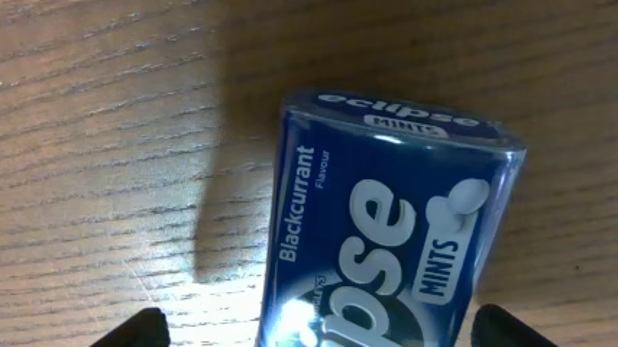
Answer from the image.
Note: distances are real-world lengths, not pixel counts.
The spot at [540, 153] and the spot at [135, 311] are 0.098 meters apart.
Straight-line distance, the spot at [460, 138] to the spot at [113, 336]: 0.066 meters.
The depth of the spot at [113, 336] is 0.082 meters.
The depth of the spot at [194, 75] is 0.093 meters.
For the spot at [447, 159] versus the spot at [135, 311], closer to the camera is the spot at [447, 159].
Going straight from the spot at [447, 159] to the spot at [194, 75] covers 0.053 meters.
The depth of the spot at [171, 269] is 0.109 meters.
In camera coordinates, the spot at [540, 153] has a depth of 0.091 meters.
